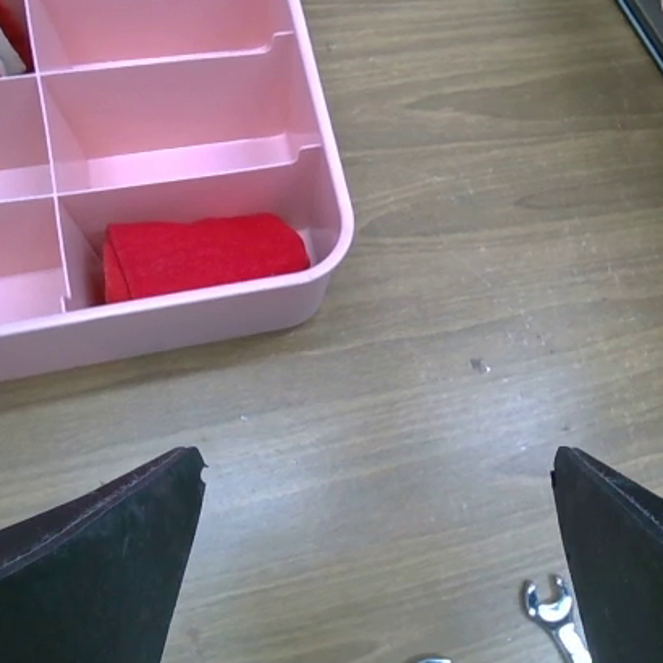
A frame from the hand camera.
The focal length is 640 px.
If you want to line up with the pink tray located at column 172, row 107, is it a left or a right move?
Left.
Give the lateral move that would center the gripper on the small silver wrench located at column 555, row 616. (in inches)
Right by 3.4 inches.
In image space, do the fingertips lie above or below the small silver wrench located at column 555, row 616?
Above.
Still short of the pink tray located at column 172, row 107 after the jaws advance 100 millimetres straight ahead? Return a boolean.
True
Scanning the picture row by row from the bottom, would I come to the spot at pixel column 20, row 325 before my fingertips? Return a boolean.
False.
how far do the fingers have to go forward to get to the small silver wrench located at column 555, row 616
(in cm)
~3.3 centimetres.
